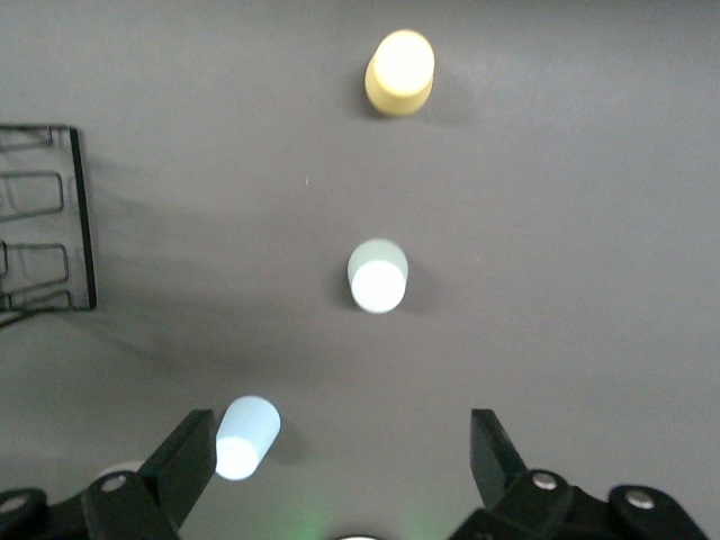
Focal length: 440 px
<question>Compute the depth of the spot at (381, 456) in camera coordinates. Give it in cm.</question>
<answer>It's 60.0 cm away.</answer>
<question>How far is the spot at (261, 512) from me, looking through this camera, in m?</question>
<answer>It's 0.624 m away.</answer>
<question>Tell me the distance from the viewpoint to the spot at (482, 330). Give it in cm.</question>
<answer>It's 55.6 cm away.</answer>
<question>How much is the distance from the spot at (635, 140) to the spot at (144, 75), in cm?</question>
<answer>That's roughly 57.1 cm.</answer>
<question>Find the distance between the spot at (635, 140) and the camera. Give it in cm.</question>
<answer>Approximately 50.1 cm.</answer>
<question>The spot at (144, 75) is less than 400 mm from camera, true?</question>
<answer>No.</answer>
